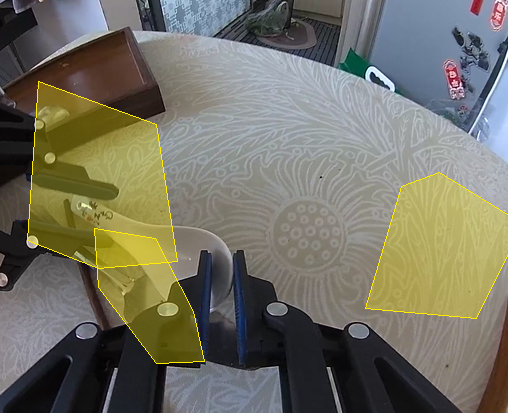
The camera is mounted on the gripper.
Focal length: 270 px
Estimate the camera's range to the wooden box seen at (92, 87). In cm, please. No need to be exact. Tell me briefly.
I'd estimate 22 cm.
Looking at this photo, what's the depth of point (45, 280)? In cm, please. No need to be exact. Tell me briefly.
About 13 cm.
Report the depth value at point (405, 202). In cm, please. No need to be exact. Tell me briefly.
I'd estimate 17 cm.
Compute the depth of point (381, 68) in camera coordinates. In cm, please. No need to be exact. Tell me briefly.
Estimated at 60 cm.
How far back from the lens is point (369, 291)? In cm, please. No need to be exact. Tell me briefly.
The camera is 14 cm from point (369, 291).
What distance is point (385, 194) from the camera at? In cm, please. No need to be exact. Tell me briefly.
It's about 17 cm away.
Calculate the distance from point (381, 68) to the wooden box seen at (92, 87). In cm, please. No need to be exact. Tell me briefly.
About 70 cm.
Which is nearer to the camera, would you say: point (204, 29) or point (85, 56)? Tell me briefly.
Point (85, 56) is closer.
